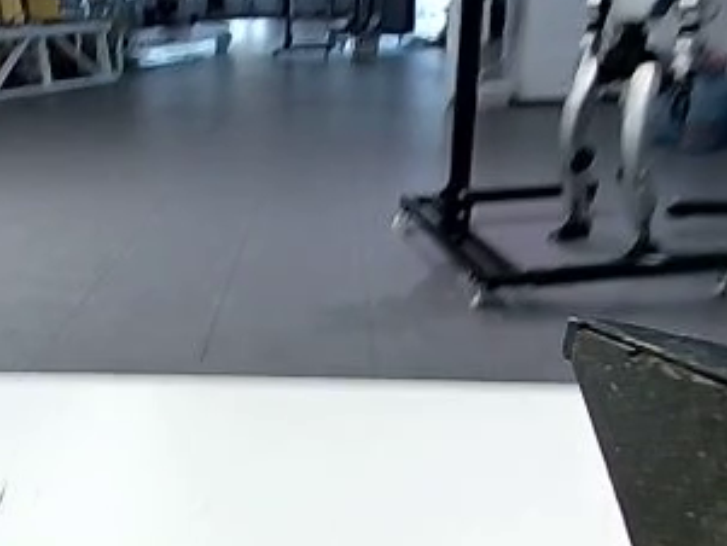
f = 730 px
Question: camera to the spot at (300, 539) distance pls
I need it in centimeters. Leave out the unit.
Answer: 35.6

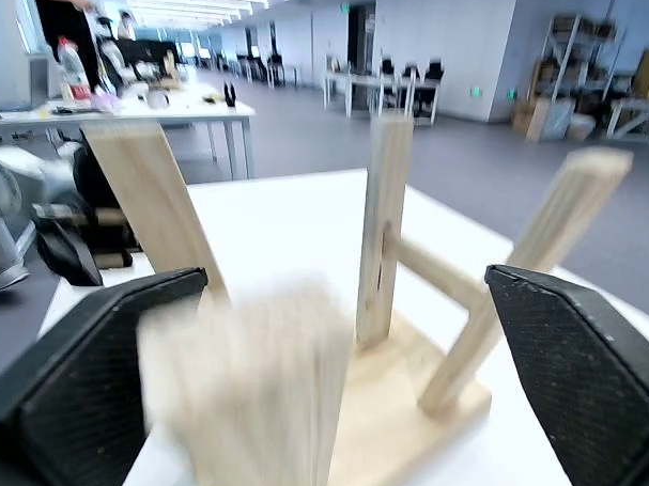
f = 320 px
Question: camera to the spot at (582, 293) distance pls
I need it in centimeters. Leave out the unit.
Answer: 6.5

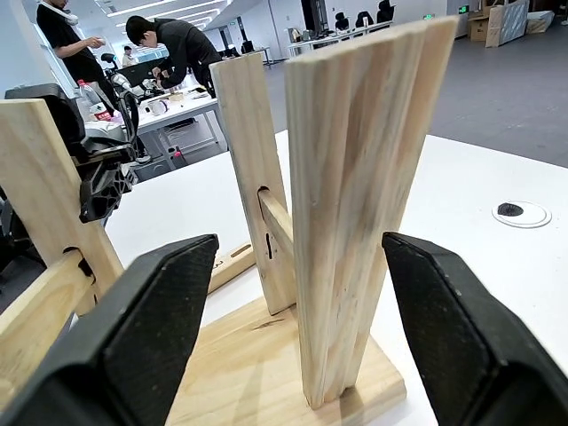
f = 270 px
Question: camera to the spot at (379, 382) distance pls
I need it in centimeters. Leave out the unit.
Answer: 19.4

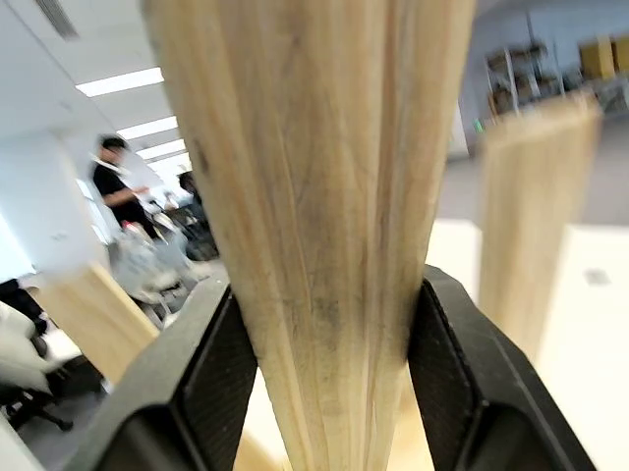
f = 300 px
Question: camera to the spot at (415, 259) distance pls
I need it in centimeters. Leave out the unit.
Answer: 6.4

